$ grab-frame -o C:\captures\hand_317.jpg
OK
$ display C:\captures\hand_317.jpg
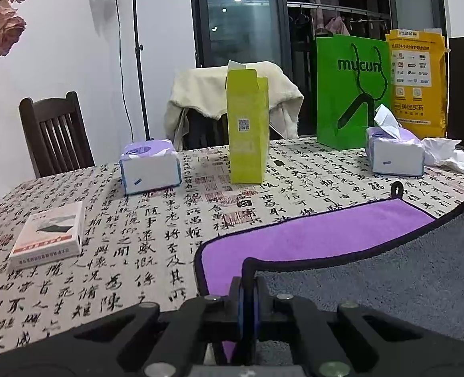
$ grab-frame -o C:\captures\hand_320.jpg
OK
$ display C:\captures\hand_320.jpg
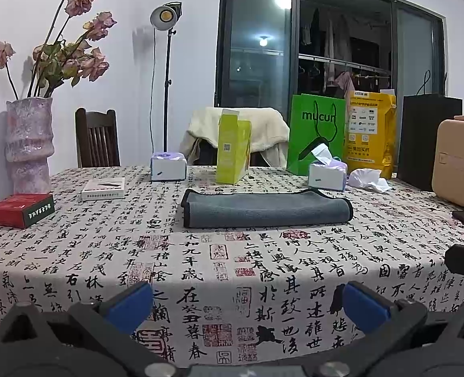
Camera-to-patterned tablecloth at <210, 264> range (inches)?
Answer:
13.9
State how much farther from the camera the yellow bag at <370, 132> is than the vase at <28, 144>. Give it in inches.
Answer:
14.5
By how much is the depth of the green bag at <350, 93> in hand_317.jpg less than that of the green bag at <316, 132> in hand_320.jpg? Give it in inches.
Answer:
12.7
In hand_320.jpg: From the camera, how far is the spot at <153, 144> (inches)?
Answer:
82.8
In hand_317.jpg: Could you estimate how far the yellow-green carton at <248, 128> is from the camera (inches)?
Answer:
17.8
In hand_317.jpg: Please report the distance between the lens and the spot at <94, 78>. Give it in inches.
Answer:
56.0
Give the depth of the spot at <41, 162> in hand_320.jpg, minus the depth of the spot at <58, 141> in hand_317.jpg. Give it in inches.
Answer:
-10.8
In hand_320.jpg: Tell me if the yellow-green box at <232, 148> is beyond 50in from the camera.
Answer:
no
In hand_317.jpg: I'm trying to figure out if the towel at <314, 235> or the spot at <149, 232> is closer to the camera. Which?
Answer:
towel at <314, 235>
